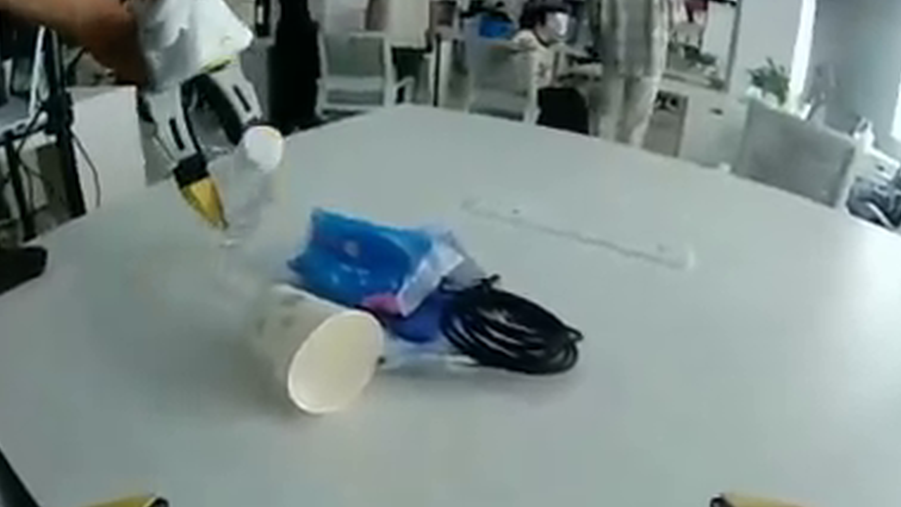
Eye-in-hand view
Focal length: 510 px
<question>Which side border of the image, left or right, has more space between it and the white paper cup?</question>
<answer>right</answer>
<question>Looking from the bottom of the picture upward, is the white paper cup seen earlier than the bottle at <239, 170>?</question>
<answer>yes</answer>
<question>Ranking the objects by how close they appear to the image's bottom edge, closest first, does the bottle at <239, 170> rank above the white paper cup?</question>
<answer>no</answer>
